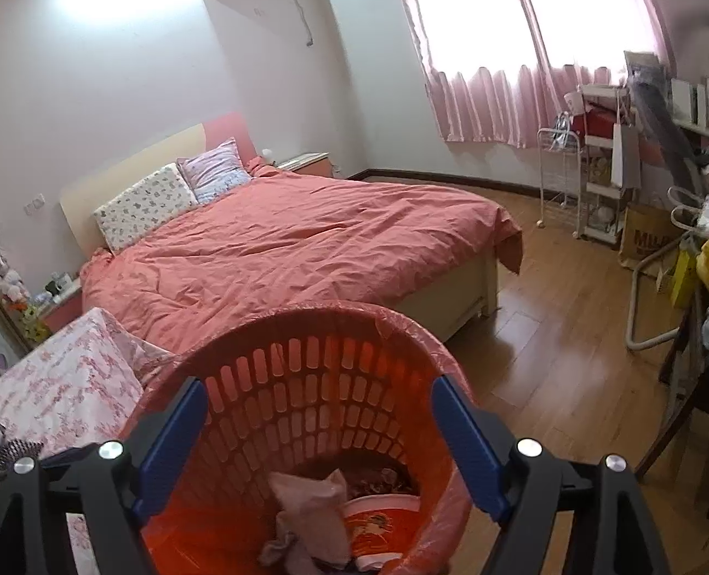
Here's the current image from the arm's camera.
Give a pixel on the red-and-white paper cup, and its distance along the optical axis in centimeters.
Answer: [378, 530], 28 cm
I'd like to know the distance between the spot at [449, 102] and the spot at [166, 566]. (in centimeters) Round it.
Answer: 265 cm
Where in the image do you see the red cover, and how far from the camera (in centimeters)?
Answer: [296, 251], 104 cm
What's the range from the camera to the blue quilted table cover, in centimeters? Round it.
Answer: not in the image
